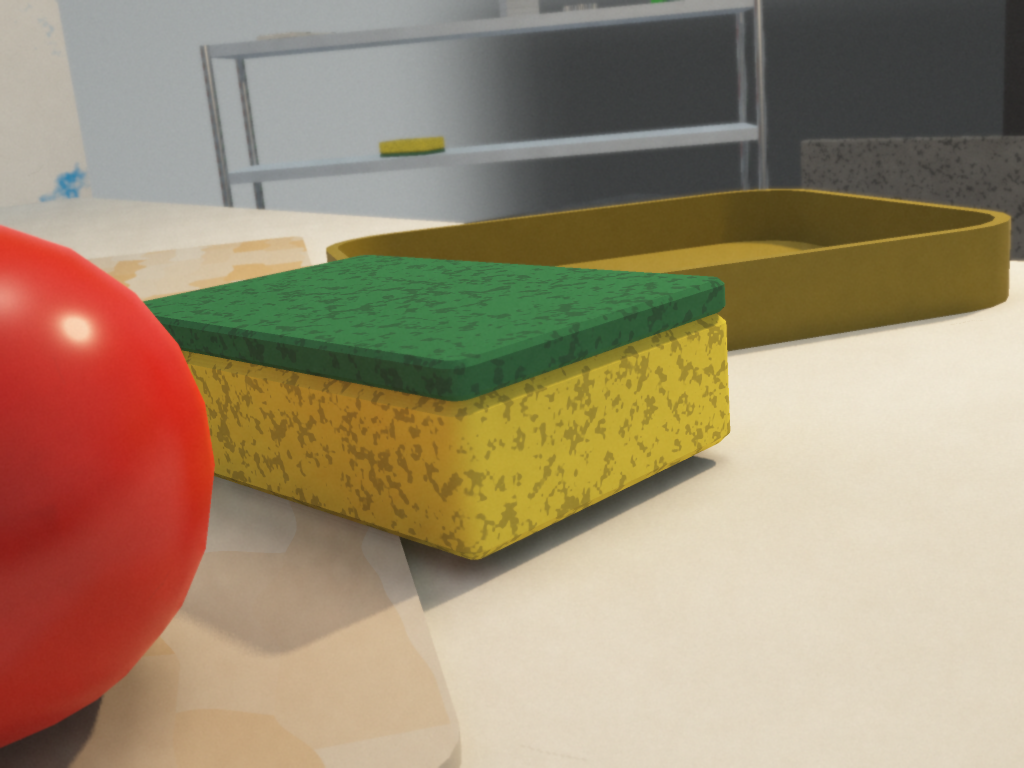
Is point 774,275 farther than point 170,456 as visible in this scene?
Yes

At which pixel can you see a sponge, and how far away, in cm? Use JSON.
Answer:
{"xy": [454, 388], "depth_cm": 16.0}

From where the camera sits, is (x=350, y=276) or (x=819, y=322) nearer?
(x=350, y=276)

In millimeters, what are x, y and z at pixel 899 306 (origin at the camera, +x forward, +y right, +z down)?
(301, 103, -21)

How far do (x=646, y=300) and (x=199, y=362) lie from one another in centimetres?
8.3

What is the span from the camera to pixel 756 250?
0.42 m

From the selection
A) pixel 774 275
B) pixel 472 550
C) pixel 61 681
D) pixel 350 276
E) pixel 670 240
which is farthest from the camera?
pixel 670 240

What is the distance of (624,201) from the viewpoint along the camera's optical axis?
20.387ft

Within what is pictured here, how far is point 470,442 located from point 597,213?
0.909 ft

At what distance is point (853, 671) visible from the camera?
0.441 feet

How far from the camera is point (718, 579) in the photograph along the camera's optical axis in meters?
0.16

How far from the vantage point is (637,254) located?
17.11 inches

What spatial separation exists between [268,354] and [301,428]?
1.4 centimetres

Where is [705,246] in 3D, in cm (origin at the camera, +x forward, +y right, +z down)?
(44.1, 7.5, -5.3)

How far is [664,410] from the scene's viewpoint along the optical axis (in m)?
0.19

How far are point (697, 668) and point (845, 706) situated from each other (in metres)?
0.02

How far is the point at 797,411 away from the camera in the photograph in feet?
0.77

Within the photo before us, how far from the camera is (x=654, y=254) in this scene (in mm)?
433
